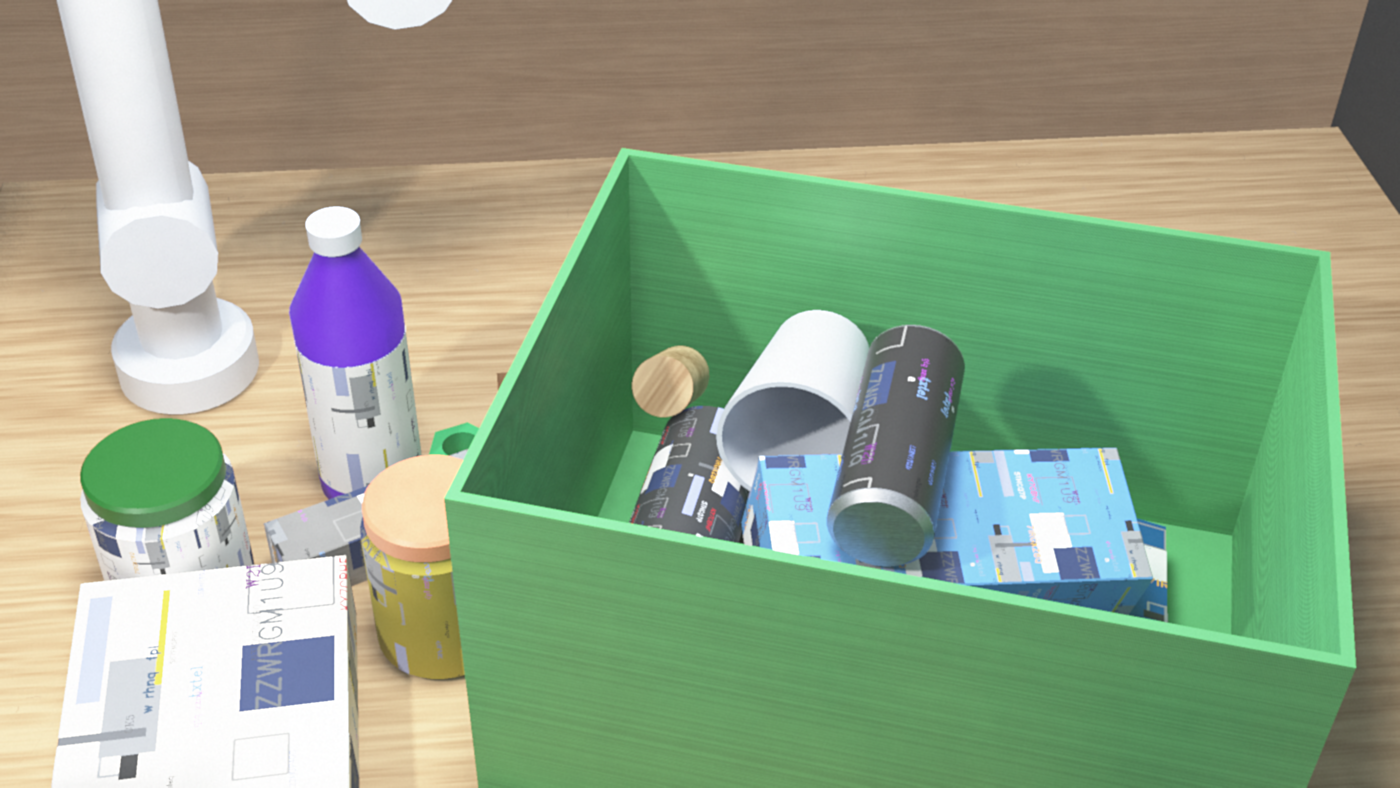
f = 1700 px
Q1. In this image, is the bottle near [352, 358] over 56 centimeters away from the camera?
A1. Yes

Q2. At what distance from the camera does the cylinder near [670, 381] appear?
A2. It's roughly 96.9 centimeters from the lens.

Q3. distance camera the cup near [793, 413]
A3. It's 99.7 centimeters away.

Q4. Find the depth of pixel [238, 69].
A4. I'd estimate 274.7 centimeters.

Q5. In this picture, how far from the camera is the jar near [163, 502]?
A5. 93.9 centimeters.

